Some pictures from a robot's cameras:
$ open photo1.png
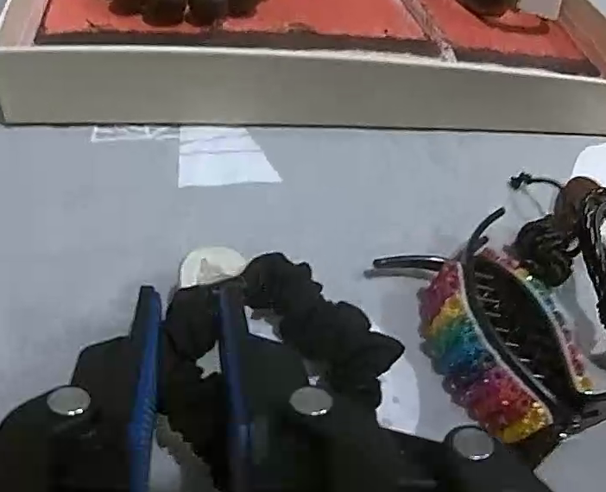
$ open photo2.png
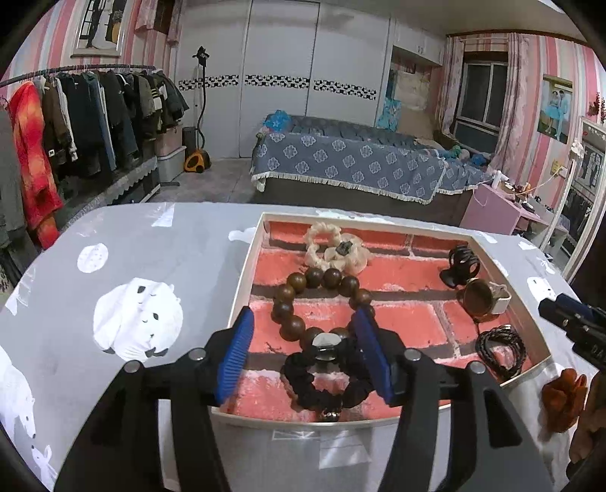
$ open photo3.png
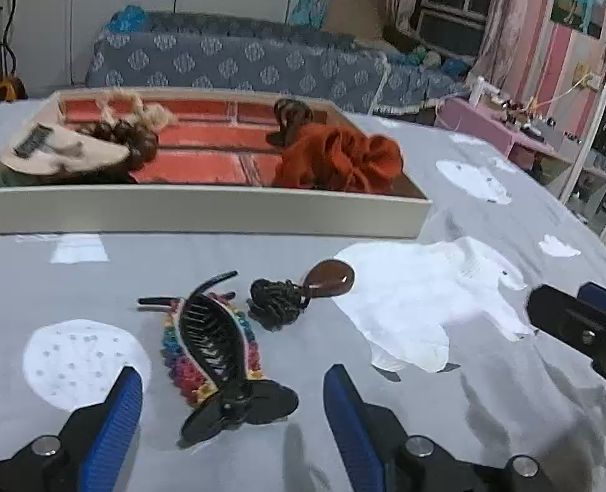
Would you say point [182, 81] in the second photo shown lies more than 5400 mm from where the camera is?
No
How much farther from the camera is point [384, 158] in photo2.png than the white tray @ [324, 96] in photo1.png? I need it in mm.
1159
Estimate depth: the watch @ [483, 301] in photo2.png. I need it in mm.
204
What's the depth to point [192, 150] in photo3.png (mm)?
343
